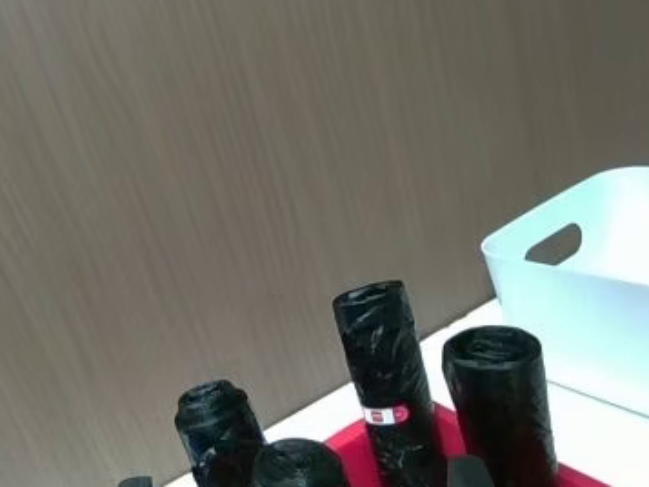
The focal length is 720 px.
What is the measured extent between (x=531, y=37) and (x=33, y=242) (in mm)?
496

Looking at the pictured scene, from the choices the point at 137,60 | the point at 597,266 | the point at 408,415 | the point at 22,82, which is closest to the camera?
the point at 408,415

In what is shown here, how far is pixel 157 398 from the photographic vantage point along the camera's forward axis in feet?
1.84

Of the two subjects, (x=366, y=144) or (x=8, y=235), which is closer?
(x=8, y=235)

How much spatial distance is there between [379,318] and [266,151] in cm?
21.2

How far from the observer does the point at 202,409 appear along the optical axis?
0.38 metres

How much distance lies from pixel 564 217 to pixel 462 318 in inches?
5.63

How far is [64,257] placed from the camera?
0.51 metres

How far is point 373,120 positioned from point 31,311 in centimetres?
32.3

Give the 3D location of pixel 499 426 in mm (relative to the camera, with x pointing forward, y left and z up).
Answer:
(342, -82, -86)

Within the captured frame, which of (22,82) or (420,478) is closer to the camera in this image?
(420,478)

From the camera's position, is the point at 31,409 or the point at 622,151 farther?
the point at 622,151

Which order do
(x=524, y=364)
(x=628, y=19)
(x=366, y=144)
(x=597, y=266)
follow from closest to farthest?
(x=524, y=364) → (x=366, y=144) → (x=597, y=266) → (x=628, y=19)

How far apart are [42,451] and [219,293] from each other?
7.08 inches

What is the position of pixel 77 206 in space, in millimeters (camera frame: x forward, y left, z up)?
(511, 180, 27)

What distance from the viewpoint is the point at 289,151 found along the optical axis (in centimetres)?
59.4

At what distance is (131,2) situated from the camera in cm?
51.4

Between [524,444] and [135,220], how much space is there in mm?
325

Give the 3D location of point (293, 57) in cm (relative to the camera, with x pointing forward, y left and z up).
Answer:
(58.4, 2.6, 15.1)

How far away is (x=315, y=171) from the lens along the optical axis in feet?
2.00

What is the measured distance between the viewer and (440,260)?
0.69 m

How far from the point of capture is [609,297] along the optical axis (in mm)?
483

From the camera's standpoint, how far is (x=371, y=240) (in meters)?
0.65
